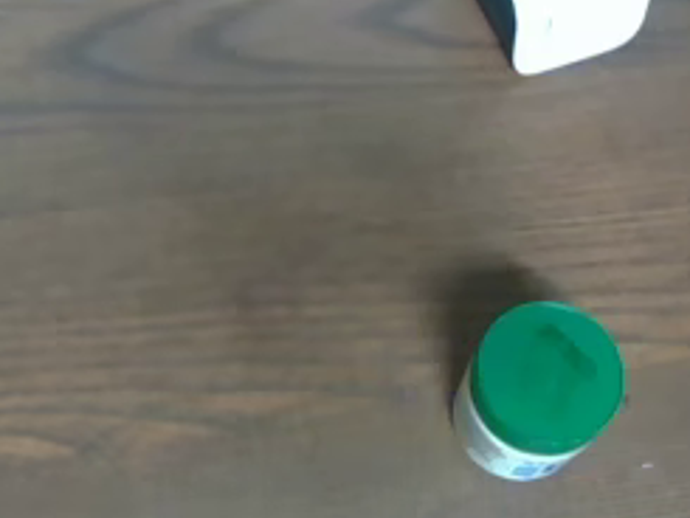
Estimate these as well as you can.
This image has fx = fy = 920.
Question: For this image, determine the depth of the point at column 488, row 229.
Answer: The point at column 488, row 229 sits about 529 millimeters away.

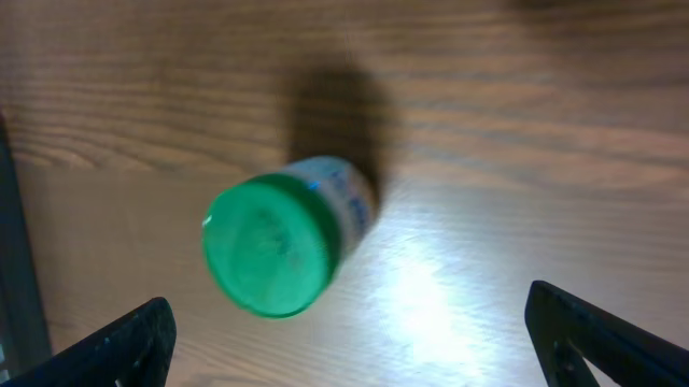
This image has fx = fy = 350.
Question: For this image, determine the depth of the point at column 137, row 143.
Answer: The point at column 137, row 143 sits about 288 millimeters away.

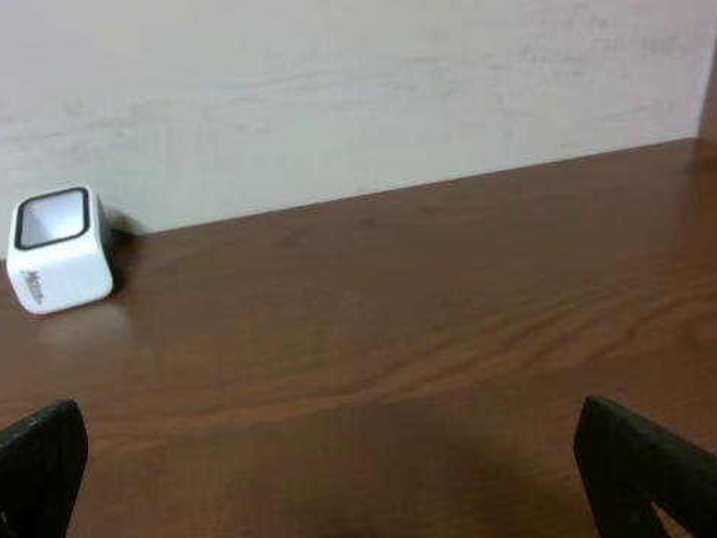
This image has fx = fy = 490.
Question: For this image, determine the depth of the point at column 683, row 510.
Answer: The point at column 683, row 510 sits about 73 millimeters away.

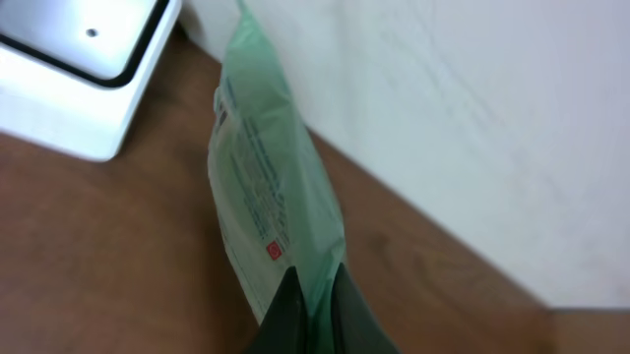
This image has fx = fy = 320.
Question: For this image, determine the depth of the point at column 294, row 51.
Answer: The point at column 294, row 51 sits about 287 millimeters away.

